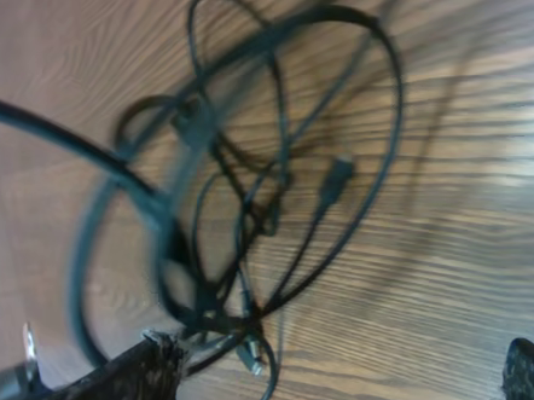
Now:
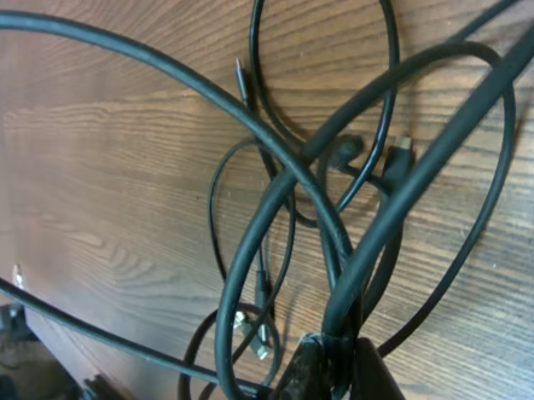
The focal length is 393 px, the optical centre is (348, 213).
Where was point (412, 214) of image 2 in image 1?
[363, 222]
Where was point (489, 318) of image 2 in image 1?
[440, 306]
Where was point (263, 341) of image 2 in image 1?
[255, 357]
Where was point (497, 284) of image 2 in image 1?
[441, 274]
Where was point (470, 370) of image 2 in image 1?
[432, 357]
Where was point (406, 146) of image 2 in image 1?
[347, 161]
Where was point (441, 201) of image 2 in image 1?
[384, 207]
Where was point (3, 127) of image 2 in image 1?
[1, 192]
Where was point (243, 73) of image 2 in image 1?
hidden
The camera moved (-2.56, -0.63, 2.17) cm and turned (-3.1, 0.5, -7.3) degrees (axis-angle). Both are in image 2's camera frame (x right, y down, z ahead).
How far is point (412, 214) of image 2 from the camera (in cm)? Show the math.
In image 1: (363, 222)
Lens distortion: small
With the camera's turn undone = (363, 222) rotated by (3.1, -0.5, 7.3) degrees = (360, 202)
Parallax in x = 360 − 412 = -52 px
Pixels from centre = 360 − 348 = 12 px
Depth = (focal length × move right − pixels from centre × move ahead) ÷ parallax = (393 × (-2.56) − 12 × 2.17) ÷ (-52) = (-1006.08 − 26.04) ÷ (-52) = -1032.12 ÷ (-52) = 19.8 cm
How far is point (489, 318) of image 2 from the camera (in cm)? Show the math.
In image 1: (440, 306)
Lens distortion: small
With the camera's turn undone = (440, 306) rotated by (3.1, -0.5, 7.3) degrees = (424, 294)
Parallax in x = 424 − 489 = -65 px
Pixels from centre = 424 − 348 = 76 px
Depth = (focal length × move right − pixels from centre × move ahead) ÷ parallax = (393 × (-2.56) − 76 × 2.17) ÷ (-65) = (-1006.08 − 164.92) ÷ (-65) = -1171 ÷ (-65) = 18.0 cm
